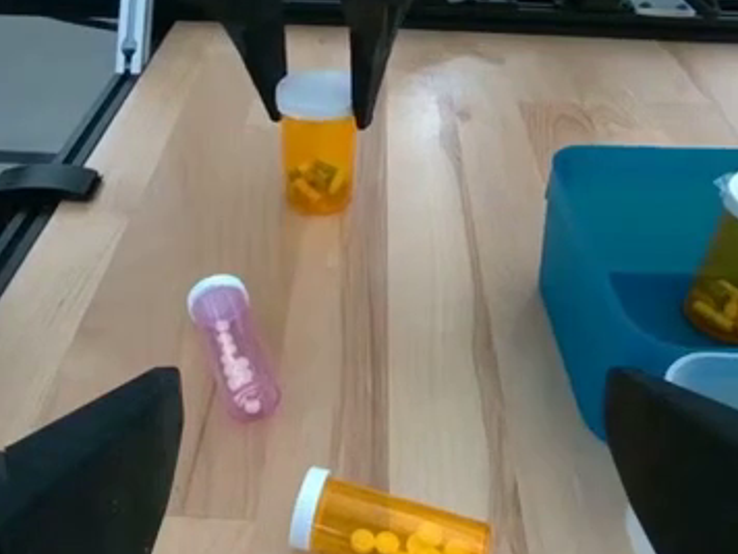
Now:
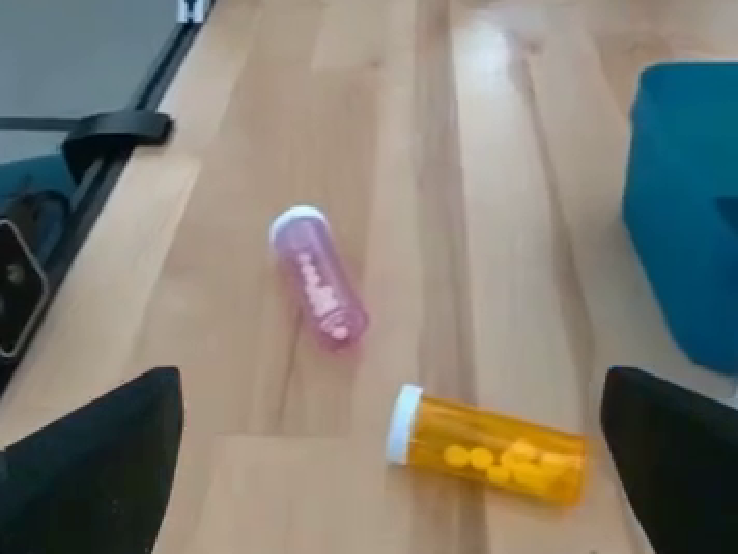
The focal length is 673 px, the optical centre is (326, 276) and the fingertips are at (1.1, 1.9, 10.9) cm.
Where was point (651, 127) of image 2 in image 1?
[563, 209]
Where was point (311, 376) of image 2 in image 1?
[221, 453]
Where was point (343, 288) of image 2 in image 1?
[259, 361]
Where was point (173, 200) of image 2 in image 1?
[94, 260]
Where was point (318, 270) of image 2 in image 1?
[234, 341]
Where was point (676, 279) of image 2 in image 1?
[584, 361]
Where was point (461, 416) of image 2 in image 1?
[368, 500]
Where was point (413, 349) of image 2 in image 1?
[325, 428]
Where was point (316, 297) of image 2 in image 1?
[231, 368]
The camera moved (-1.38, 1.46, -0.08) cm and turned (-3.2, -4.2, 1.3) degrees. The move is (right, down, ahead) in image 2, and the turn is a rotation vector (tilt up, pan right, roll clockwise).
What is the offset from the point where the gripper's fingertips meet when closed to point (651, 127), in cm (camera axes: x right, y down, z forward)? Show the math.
Same point in image 1: (563, 209)
Lens distortion: small
Without the rotation = (563, 209) rotated by (3.2, 4.2, -1.3) degrees = (620, 162)
Parallax in y = 162 - 127 = 35 px
Pixels from centre = 162 - 276 = -114 px
Depth = (focal length · move down - pixels from centre · move ahead) / parallax = (673 · 1.46 - (-114) · (-0.08)) / 35 = (982.58 - 9.12) / 35 = 973.46 / 35 = 27.8 cm
Right of the camera ≈ 13.6 cm
Down from the camera ≈ -6.2 cm
Offset = (right, down, depth) - fingertips = (13.6, -6.2, 27.8) - (1.1, 1.9, 10.9) = (12.5, -8.1, 16.9) cm
Is that point where the fingertips would close? no
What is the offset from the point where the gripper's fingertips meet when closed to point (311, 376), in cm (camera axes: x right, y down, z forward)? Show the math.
Same point in image 1: (221, 453)
Lens distortion: small
Without the rotation = (221, 453) rotated by (3.2, 4.2, -1.3) degrees = (276, 414)
Parallax in y = 414 - 376 = 38 px
Pixels from centre = 414 - 276 = 138 px
Depth = (focal length · move down - pixels from centre · move ahead) / parallax = (673 · 1.46 - 138 · (-0.08)) / 38 = (982.58 - (-11.04)) / 38 = 993.62 / 38 = 26.1 cm
Right of the camera = (x - centre x) · depth / focal length = (311 - 326) · 26.1 / 673 = -0.6 cm
Down from the camera = (y - centre y) · depth / focal length = (376 - 276) · 26.1 / 673 = 3.9 cm
Offset = (right, down, depth) - fingertips = (-0.6, 3.9, 26.1) - (1.1, 1.9, 10.9) = (-1.7, 2.0, 15.2) cm
Is that point where the fingertips would close? no
